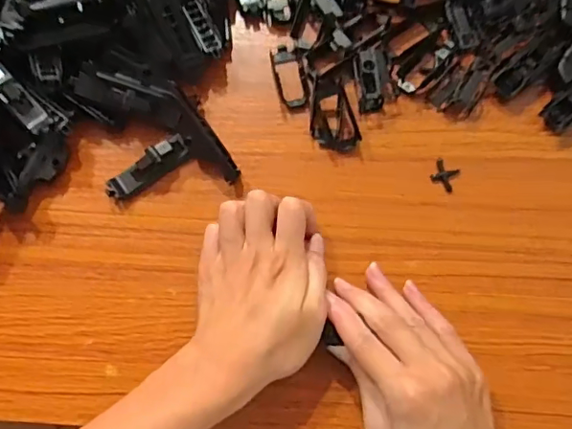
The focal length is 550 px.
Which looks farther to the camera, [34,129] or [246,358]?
[34,129]

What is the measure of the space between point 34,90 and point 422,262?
28.8 centimetres

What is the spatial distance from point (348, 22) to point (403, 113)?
0.081 m

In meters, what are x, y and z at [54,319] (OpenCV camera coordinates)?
(-0.153, 0.069, 0.364)

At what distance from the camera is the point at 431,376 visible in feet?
0.975

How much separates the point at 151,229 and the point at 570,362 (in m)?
0.289

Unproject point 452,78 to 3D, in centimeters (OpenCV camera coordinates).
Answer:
(12.3, -10.0, 40.8)

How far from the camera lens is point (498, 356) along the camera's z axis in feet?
1.164

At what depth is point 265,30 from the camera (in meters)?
0.422

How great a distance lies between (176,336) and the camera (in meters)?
0.359

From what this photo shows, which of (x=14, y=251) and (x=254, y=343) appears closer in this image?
(x=254, y=343)

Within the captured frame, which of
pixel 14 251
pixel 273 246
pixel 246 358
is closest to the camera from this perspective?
pixel 246 358

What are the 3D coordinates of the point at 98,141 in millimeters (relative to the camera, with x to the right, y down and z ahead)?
(-137, -53, 402)

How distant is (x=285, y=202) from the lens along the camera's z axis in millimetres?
346

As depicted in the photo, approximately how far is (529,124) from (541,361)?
0.544 ft

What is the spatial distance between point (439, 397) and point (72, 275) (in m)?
0.244

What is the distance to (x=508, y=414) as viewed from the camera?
34.3 centimetres

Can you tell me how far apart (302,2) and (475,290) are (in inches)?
9.51

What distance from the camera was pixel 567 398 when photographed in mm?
346

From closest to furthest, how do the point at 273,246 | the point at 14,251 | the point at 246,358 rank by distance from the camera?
the point at 246,358 → the point at 273,246 → the point at 14,251

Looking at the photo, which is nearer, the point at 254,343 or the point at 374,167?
the point at 254,343

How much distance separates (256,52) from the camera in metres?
0.416

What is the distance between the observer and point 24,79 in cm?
37.5
